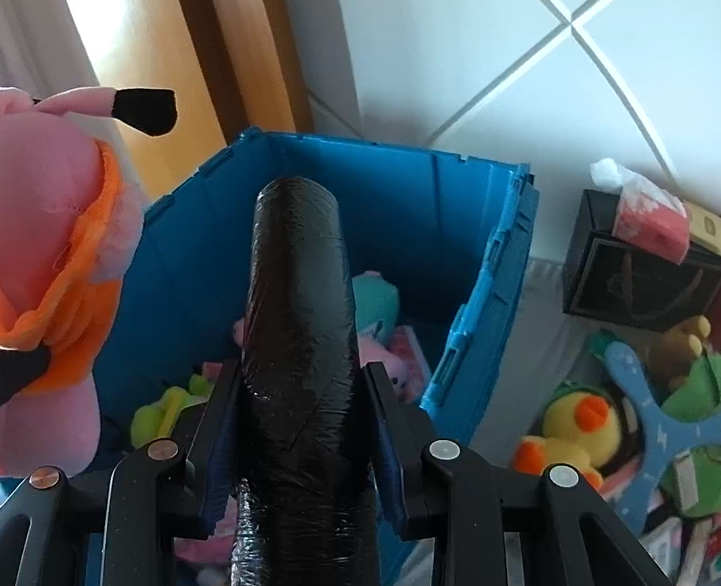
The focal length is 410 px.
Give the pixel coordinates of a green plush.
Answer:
[706,390]

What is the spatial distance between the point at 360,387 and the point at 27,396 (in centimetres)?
13.6

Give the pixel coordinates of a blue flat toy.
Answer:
(667,423)

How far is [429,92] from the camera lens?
594mm

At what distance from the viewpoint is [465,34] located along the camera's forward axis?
1.631 ft

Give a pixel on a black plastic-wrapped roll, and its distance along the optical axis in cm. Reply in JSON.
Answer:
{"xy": [303, 377], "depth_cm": 10.6}

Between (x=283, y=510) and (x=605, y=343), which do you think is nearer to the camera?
(x=283, y=510)

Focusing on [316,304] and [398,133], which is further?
[398,133]

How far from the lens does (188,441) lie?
3.23 inches

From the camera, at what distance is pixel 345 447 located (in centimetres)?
9.9

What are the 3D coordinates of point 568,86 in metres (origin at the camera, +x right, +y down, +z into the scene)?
(0.323, -0.296, 0.490)

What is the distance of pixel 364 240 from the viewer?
1.973ft

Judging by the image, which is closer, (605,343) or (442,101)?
(605,343)

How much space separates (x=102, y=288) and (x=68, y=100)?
0.086 metres

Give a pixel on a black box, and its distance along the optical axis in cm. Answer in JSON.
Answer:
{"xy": [634, 265], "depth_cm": 50.0}

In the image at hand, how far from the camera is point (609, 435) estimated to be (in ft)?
1.330

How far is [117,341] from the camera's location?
42.1cm

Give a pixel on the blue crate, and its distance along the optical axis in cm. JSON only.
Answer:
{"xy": [405, 218], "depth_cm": 54.2}

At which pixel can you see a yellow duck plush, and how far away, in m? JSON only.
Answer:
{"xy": [575, 429], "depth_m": 0.422}

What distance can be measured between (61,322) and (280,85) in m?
0.563

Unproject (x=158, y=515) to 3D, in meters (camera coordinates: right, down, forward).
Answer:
(-0.035, 0.042, 0.059)

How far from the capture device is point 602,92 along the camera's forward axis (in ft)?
1.543

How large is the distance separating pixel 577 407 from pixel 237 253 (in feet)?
1.671
